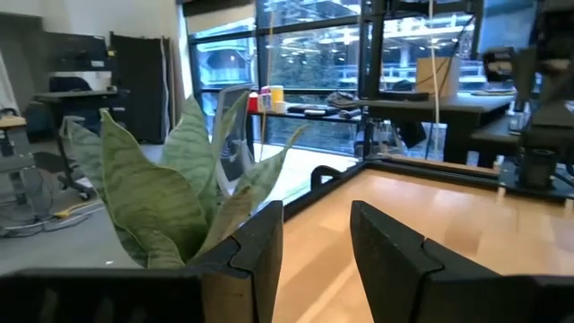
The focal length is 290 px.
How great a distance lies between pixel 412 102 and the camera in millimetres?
1088

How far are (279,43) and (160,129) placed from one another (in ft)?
6.513

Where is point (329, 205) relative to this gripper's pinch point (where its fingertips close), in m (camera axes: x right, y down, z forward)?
(0.071, 0.063, 0.479)

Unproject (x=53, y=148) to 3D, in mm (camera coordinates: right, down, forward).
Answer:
(-2491, -167, 3028)

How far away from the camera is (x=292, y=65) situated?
4.007 meters

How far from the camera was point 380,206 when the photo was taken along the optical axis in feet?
1.886

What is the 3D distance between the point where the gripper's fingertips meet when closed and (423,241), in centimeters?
4.4

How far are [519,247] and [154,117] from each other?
3.757 meters

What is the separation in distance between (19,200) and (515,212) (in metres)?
3.258

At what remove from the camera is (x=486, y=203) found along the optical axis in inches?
22.80

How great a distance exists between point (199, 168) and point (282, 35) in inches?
162.25

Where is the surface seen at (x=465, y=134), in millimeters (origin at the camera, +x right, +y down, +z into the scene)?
(587, -101, 964)

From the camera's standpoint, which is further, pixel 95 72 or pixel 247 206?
pixel 95 72

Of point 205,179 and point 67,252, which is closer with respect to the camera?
point 205,179

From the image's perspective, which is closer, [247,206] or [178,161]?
[247,206]

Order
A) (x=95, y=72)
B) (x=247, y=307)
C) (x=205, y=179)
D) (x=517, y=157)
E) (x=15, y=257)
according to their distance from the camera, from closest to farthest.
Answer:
(x=247, y=307), (x=205, y=179), (x=517, y=157), (x=15, y=257), (x=95, y=72)

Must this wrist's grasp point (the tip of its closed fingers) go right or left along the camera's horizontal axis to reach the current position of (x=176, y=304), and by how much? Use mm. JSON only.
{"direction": "left", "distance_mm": 24}

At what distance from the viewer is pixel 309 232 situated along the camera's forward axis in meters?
0.485

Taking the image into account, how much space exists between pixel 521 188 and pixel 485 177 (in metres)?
0.090

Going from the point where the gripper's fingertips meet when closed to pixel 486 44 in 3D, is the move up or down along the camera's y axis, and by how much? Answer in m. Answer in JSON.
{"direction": "up", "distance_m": 0.374}

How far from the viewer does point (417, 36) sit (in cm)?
319.5

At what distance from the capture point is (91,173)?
0.680ft

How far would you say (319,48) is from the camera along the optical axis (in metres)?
3.801

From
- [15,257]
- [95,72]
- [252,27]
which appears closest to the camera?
[15,257]

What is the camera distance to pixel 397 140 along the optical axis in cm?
298.8

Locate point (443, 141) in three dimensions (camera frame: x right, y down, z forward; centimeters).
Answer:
(54.0, -8.1, 101.3)

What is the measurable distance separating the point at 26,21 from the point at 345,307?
420.6 centimetres
